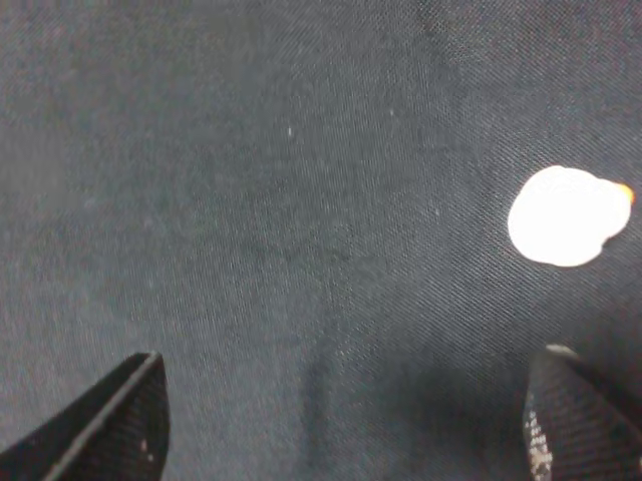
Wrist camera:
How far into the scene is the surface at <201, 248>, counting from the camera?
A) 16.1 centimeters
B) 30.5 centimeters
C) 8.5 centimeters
B
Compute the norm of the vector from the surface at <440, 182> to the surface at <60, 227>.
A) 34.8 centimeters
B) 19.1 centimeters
B
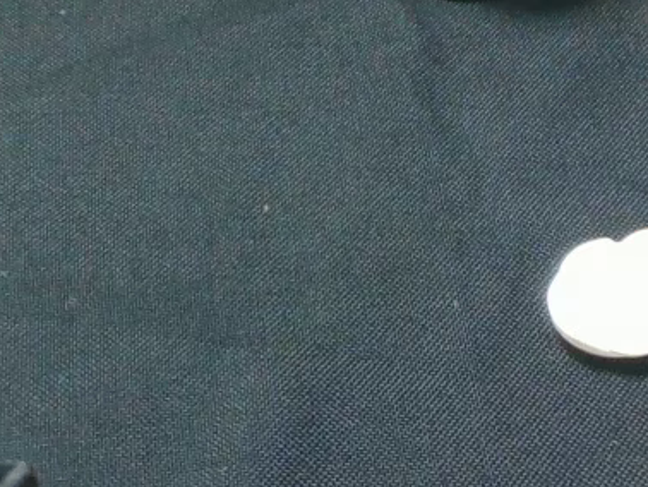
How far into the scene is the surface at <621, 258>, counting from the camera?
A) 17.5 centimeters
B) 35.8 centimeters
B
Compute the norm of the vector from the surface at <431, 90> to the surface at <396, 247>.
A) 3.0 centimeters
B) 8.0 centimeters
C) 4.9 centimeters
B
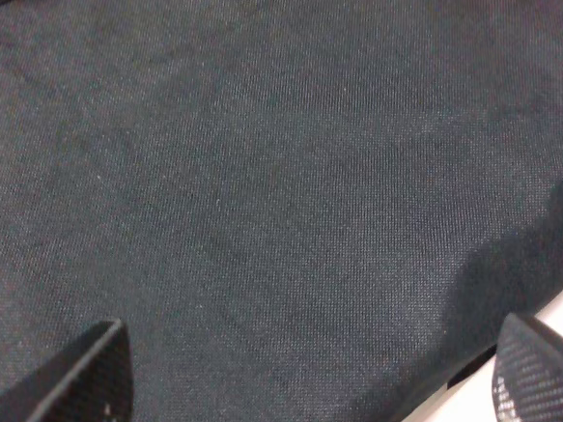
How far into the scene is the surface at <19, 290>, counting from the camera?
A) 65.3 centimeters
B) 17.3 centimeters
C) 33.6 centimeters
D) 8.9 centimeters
C
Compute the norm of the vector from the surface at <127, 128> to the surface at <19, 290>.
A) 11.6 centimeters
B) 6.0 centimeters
A
